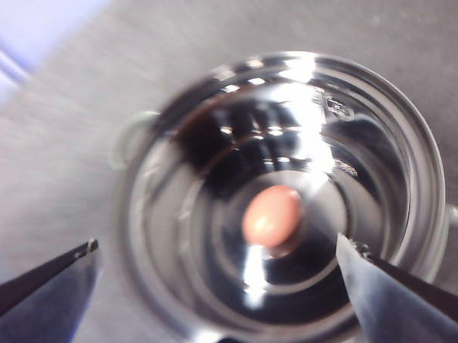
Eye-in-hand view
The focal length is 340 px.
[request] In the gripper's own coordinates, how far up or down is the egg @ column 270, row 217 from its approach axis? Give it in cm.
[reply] down: 5.8
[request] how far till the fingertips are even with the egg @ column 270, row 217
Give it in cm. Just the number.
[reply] 14.1
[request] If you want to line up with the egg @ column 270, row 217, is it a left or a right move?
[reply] right
